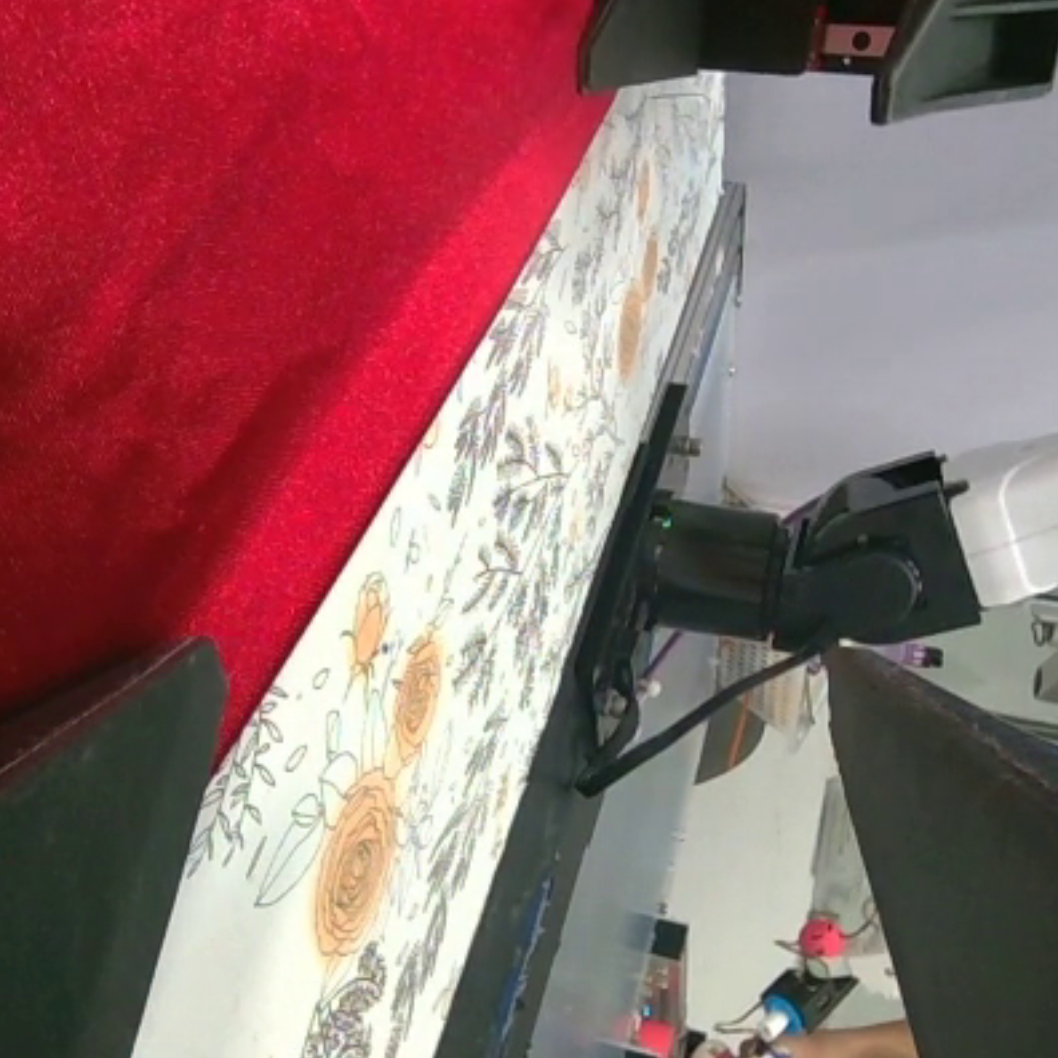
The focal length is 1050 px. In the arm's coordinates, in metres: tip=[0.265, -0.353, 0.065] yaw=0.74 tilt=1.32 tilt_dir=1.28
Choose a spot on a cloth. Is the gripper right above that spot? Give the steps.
Cloth: at (118, 209)
Spot straight below the gripper: (223, 622)
Gap right in the picture ≈ -0.014 m
Gap up in the picture ≈ 0.062 m
Picture right, in the arm's axes = (cos(yaw), sin(yaw)) = (cos(0.74), sin(0.74)) = (0.738, 0.674)
Picture up, in the arm's axes = (-sin(yaw), cos(yaw)) = (-0.674, 0.738)
Move = gap right × picture right + gap up × picture up = -0.014 × (0.738, 0.674) + 0.062 × (-0.674, 0.738) = (-0.052, 0.036) m
New position = tip + move = (0.265, -0.353) + (-0.052, 0.036) = (0.213, -0.317) m
Distance to move = √((-0.052)² + 0.036²) = 0.063 m
Lined up (within 0.02 m)? 0.063 ≥ 0.02, so no
